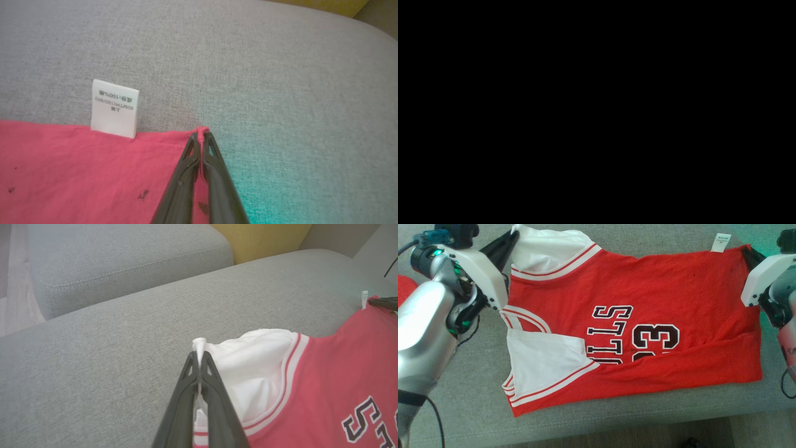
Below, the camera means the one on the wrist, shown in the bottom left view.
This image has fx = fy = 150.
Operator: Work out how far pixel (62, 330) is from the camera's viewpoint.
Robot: 19.5 cm.
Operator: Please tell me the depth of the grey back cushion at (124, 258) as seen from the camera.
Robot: 34.2 cm.
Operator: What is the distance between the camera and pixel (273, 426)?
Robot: 13.6 cm.
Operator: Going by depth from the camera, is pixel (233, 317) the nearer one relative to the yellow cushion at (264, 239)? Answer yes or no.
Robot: Yes.
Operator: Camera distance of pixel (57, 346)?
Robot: 17.7 cm.
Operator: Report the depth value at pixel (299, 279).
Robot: 30.4 cm.
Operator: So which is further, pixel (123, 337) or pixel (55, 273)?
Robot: Pixel (55, 273).
